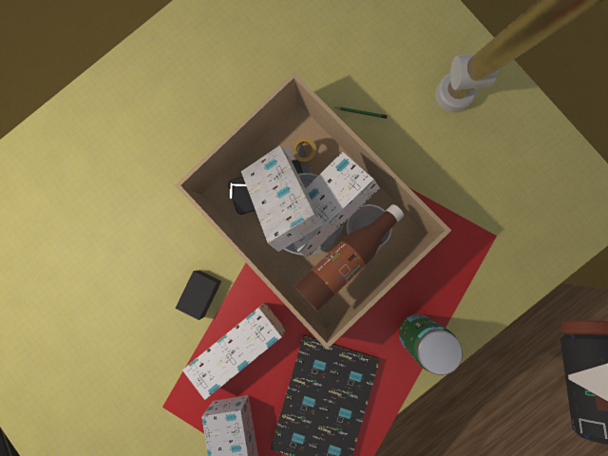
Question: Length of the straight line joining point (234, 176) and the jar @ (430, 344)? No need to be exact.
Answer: 501 mm

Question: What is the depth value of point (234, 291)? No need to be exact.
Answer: 779 mm

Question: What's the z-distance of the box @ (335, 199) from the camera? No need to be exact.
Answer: 638 mm

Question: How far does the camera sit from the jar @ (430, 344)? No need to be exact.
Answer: 610 mm

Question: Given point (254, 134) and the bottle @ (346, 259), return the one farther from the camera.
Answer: point (254, 134)

